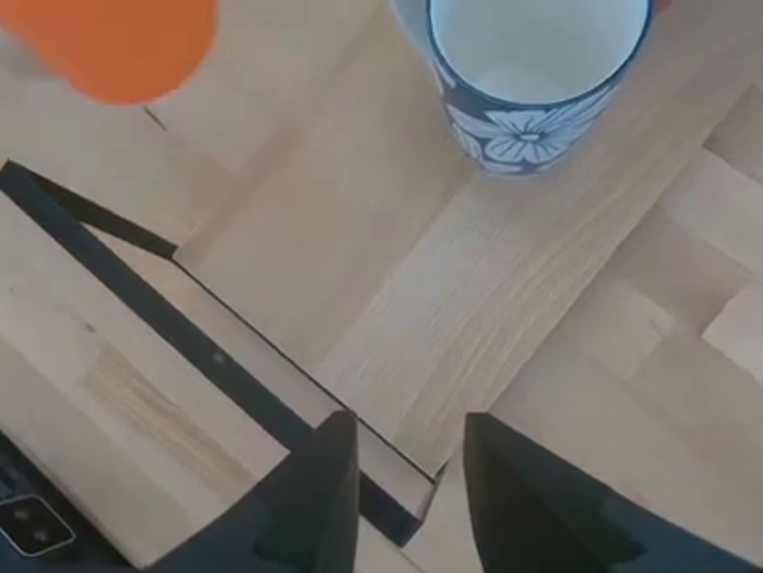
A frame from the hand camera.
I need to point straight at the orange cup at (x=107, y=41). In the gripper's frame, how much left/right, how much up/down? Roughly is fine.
12 centimetres left / 8 centimetres up
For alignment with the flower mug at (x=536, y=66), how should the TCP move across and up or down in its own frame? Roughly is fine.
5 centimetres right / 7 centimetres up
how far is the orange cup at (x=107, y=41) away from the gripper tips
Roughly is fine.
Approx. 23 centimetres
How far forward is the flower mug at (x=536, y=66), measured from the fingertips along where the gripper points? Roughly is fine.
Approx. 16 centimetres
